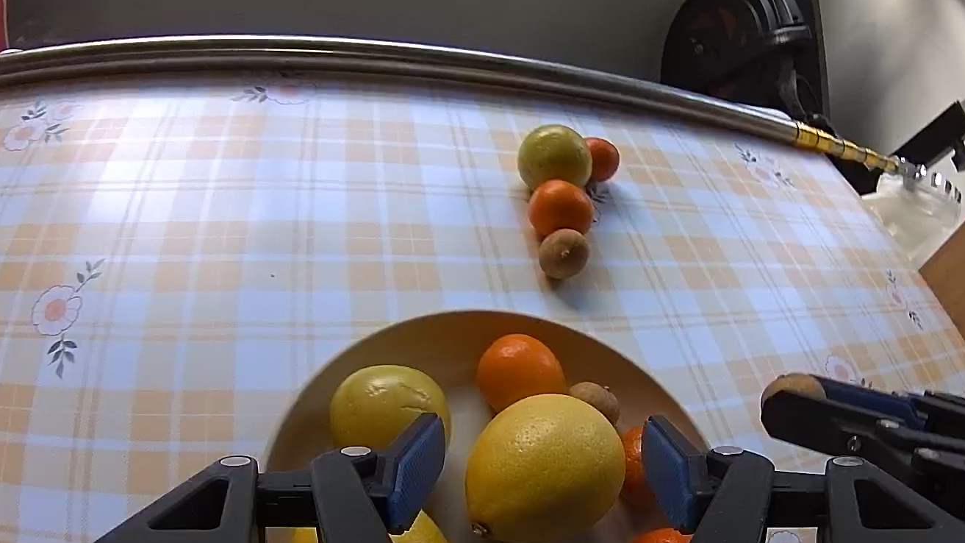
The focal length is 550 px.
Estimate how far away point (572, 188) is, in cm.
32.0
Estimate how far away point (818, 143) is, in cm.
58.2
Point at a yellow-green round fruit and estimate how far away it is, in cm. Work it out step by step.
Pixel: (552, 151)
Endpoints: (518, 158), (590, 154)
Span in the image = sqrt((590 - 518)^2 + (158 - 154)^2) = 72 px
Physical span ≈ 4.6 cm
Depth = focal length * physical span / span in the image = 550 * 4.6 / 72 = 35.1 cm
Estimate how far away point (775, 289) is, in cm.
38.3
